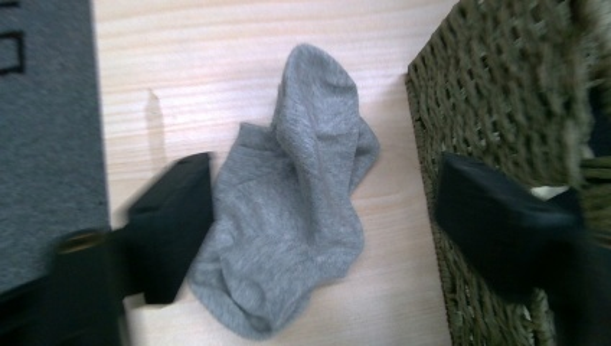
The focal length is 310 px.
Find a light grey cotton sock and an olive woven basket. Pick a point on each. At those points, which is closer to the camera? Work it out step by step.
Light grey cotton sock: at (283, 245), depth: about 18.6 cm
Olive woven basket: at (510, 68), depth: about 11.8 cm
Depths: 11.8 < 18.6
Answer: olive woven basket
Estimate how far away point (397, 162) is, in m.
0.20
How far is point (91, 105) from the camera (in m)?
0.81
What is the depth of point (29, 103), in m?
0.80
